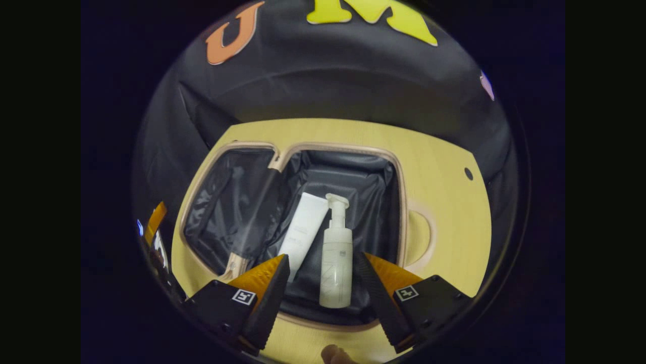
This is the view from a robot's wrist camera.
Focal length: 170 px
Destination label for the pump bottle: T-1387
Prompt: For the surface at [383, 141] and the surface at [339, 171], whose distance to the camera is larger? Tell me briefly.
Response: Looks like the surface at [383, 141].

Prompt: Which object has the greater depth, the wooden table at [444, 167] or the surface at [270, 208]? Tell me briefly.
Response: The wooden table at [444, 167] is further.

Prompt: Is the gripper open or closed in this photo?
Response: The gripper is open, with a gap between its two jaws.

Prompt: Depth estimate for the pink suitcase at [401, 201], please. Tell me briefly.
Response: 23 cm.

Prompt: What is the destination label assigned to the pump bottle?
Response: The destination label assigned to the pump bottle is T-1387.

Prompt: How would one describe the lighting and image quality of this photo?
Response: Moderately lit, slightly soft, with dark fisheye edges.

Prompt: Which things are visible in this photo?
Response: In view are an open case with a dark lining, a white tube, a pump bottle, a light wooden surface, colourful letters on black material and the gripper's jaws.

